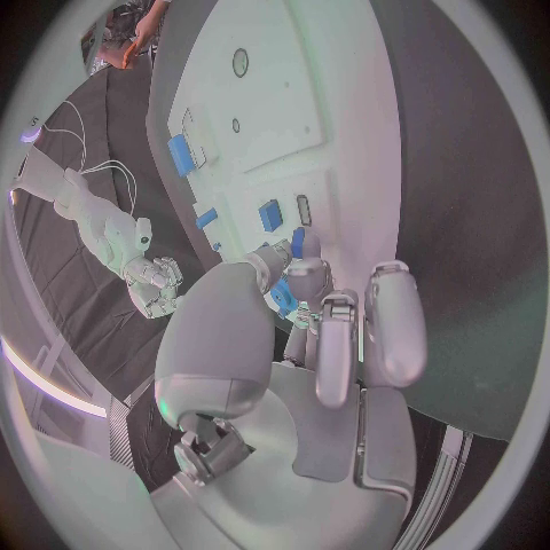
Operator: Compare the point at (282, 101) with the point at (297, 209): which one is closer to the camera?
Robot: point at (282, 101)
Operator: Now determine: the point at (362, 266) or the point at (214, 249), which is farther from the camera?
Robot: point at (214, 249)
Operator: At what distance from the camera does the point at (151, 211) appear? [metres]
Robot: 0.869
